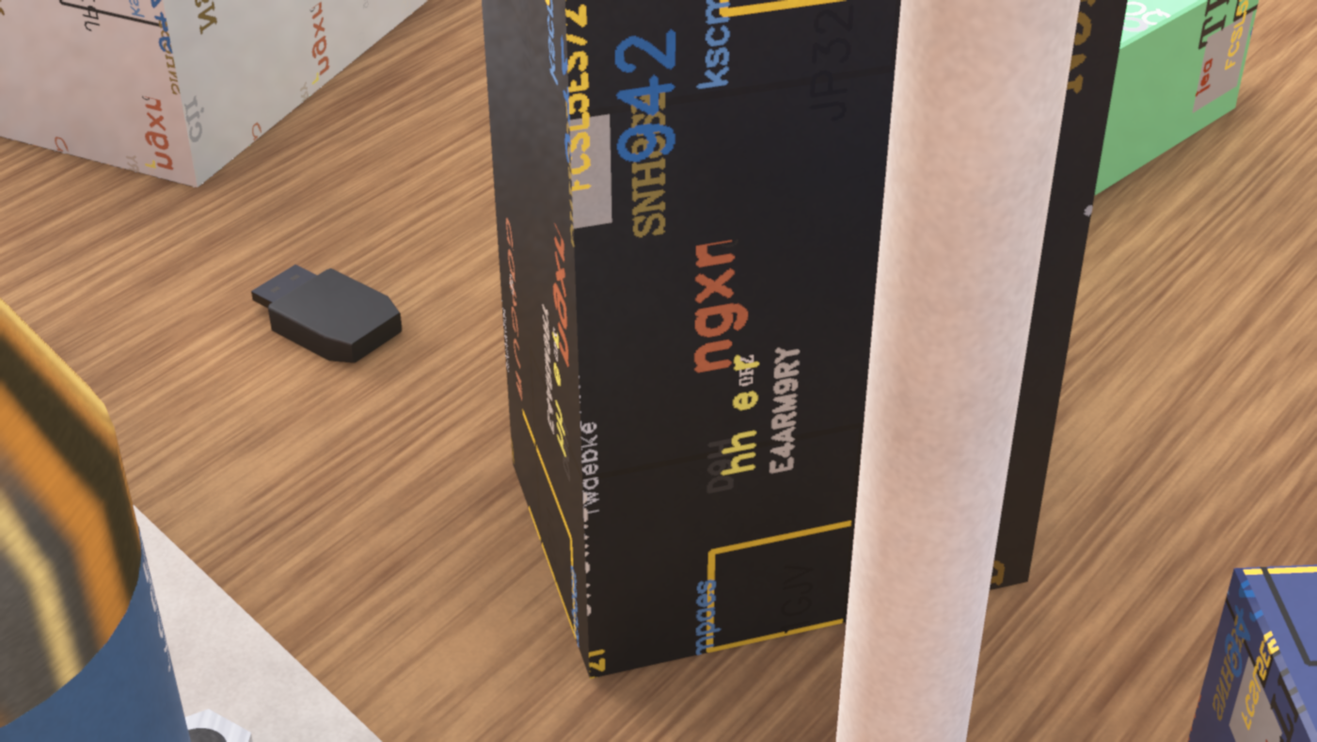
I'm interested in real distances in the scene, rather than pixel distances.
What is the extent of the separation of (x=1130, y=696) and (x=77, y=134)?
303 millimetres

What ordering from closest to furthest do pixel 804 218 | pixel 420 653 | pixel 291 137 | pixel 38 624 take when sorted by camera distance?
pixel 38 624, pixel 804 218, pixel 420 653, pixel 291 137

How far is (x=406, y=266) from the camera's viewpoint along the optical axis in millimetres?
435

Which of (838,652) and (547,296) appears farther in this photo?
(838,652)

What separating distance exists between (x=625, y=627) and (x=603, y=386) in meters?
0.056

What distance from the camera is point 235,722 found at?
301mm

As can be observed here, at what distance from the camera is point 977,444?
0.152 m

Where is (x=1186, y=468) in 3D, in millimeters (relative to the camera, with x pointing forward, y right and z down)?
(375, 110, 20)

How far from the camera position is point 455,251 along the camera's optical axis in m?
0.440

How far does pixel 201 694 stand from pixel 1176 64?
0.291 m

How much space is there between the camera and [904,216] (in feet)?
0.462

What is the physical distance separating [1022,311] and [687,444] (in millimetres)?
158

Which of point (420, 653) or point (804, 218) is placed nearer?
point (804, 218)

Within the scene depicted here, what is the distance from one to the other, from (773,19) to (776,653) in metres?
0.129

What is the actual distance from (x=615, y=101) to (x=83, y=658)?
0.364 ft

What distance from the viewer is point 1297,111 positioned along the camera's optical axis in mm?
494

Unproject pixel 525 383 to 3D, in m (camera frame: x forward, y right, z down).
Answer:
(0.339, -0.025, 0.002)

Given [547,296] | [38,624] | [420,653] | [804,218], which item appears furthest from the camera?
[420,653]

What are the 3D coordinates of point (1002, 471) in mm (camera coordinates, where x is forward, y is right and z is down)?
(157, 30, 9)

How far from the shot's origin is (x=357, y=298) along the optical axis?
0.412 m

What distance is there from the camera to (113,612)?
0.634 feet

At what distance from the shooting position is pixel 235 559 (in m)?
0.354

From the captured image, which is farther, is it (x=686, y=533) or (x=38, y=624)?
(x=686, y=533)
